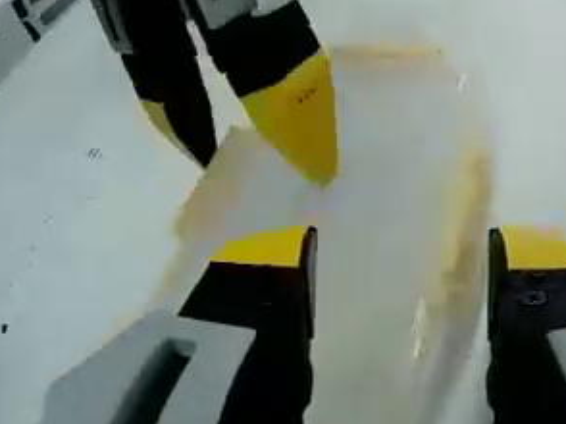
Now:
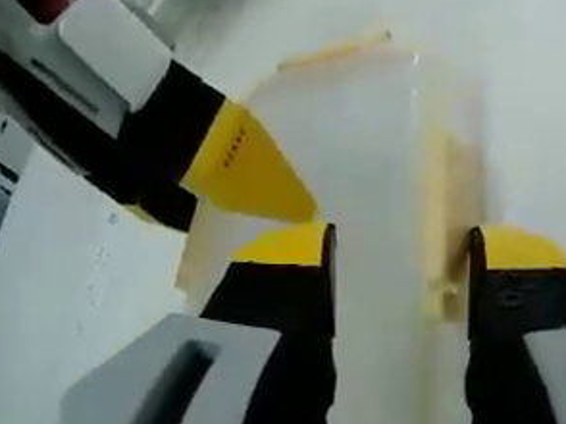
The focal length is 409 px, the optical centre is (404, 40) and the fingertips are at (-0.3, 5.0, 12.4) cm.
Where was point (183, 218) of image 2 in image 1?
[205, 154]
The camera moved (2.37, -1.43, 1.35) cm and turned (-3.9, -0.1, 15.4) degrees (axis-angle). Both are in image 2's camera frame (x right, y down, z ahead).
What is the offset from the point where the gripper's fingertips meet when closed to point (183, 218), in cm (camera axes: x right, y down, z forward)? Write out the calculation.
Match in image 1: (205, 154)
Lens distortion: too large to triangulate
Depth by eye ≈ 14.7 cm
Right of the camera ≈ -9.6 cm
Down from the camera ≈ 7.7 cm
Offset = (right, down, depth) - fingertips = (-9.6, 7.7, 14.7) - (-0.3, 5.0, 12.4) = (-9.3, 2.7, 2.3) cm
Is that point where the fingertips would close? no
